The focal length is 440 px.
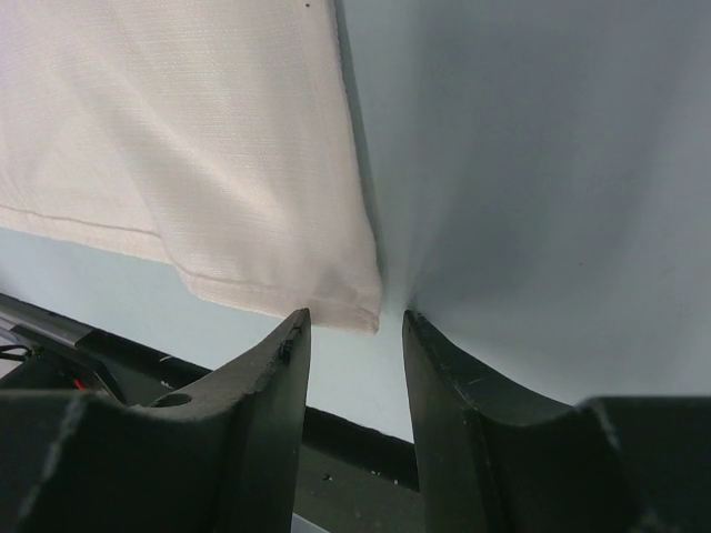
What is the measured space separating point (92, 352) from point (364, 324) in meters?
0.346

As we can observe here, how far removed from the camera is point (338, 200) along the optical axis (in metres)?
0.133

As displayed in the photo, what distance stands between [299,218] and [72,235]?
0.194m

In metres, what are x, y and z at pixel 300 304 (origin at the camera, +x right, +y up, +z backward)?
(-0.024, -0.014, -0.175)

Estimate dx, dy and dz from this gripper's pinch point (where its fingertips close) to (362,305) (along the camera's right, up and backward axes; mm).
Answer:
(2, 4, -6)

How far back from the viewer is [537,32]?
8.3 centimetres

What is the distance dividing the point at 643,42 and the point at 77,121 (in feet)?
0.671

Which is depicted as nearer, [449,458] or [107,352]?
[449,458]

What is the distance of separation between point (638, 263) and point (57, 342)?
501 mm

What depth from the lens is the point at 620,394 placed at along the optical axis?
4.87 inches

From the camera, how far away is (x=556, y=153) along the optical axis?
95mm

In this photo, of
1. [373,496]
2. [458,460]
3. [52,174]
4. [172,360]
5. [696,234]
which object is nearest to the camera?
[458,460]

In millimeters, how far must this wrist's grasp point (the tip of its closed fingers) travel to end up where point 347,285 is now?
12

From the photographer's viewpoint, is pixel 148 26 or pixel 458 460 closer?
pixel 458 460

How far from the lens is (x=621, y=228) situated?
0.097 meters

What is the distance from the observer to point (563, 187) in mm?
98

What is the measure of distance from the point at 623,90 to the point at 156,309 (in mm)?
260

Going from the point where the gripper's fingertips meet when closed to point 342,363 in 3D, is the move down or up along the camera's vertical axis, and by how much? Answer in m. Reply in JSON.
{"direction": "down", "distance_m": 0.024}

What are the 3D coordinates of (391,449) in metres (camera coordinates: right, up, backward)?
(0.016, -0.094, -0.228)

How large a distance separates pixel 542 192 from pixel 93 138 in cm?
18.3

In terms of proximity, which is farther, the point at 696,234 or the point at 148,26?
the point at 148,26

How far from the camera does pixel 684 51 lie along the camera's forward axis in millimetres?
74

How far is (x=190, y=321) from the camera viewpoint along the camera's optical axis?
249mm

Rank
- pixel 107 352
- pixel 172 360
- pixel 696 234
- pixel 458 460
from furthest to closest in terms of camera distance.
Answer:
pixel 107 352 → pixel 172 360 → pixel 696 234 → pixel 458 460

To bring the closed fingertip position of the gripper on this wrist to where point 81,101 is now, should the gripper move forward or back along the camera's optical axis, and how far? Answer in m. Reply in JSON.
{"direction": "forward", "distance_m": 0.024}

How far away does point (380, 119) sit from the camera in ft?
0.366

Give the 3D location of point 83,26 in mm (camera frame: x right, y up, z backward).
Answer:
(-95, 83, -147)
